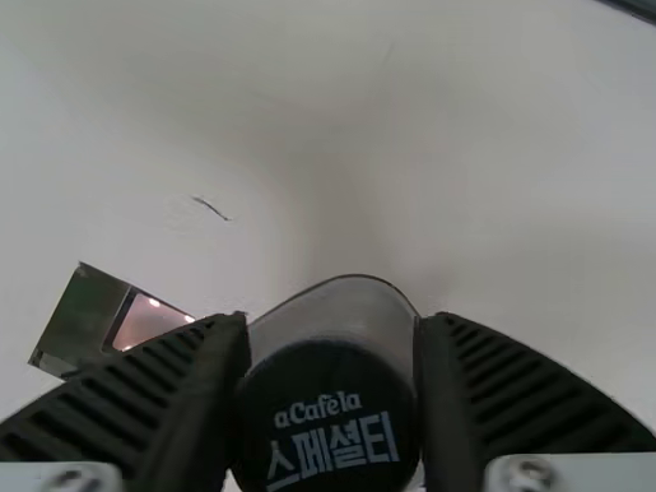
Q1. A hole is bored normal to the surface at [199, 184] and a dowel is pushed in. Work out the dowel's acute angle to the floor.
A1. 90 degrees

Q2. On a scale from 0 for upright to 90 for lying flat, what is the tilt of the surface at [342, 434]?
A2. 83 degrees

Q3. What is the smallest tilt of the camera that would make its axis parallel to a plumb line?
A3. 10 degrees

